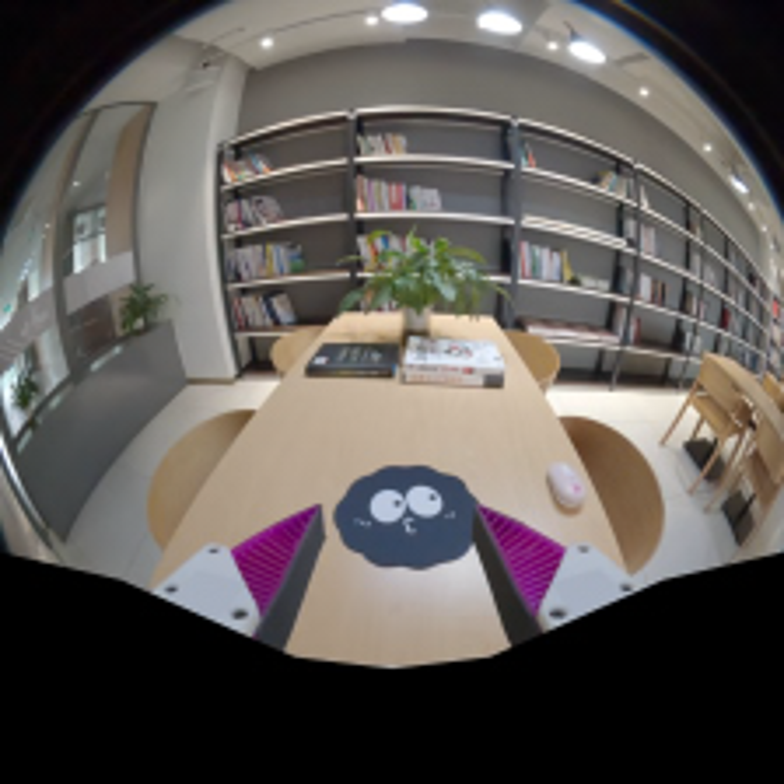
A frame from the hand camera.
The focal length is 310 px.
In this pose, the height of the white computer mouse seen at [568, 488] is 3.6cm.
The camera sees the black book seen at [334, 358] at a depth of 86.3cm.
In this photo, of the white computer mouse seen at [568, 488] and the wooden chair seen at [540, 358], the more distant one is the wooden chair.
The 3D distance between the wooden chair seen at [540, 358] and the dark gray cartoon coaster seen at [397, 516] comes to 96.2cm.
